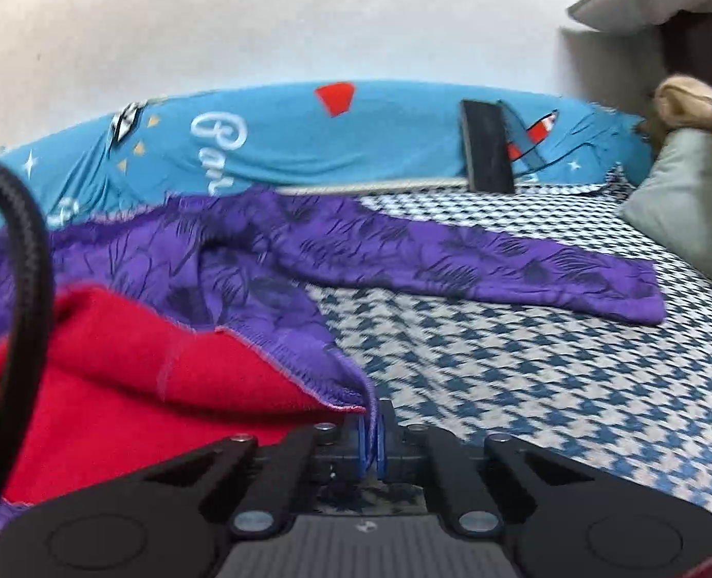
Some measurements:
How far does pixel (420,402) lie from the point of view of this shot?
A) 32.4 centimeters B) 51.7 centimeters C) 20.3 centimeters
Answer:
C
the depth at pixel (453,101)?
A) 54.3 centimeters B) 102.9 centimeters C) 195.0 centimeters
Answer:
A
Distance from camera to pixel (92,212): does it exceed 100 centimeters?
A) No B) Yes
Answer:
A
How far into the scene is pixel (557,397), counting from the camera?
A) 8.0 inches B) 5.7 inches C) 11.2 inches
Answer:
A
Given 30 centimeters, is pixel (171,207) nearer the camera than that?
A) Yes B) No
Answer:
B
